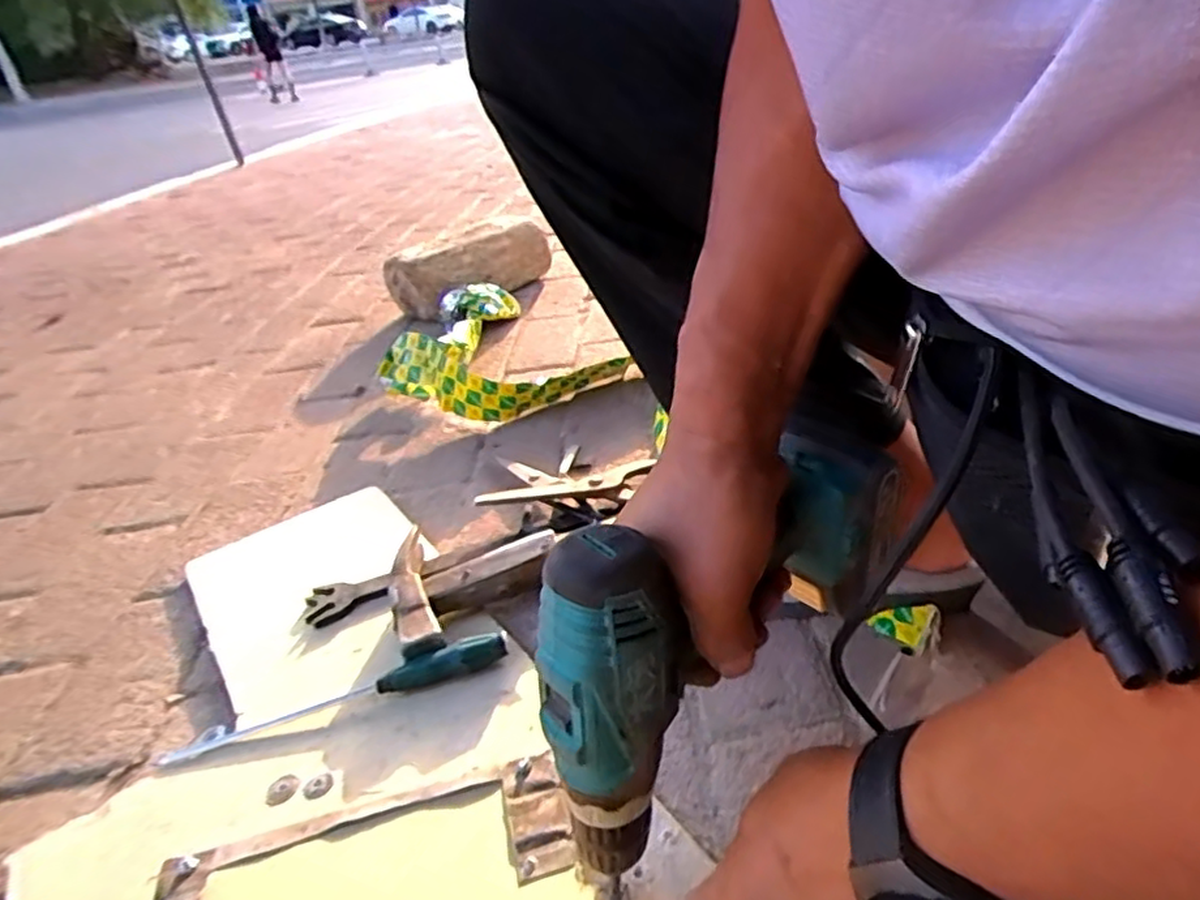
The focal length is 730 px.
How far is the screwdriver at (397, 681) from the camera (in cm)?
53.5
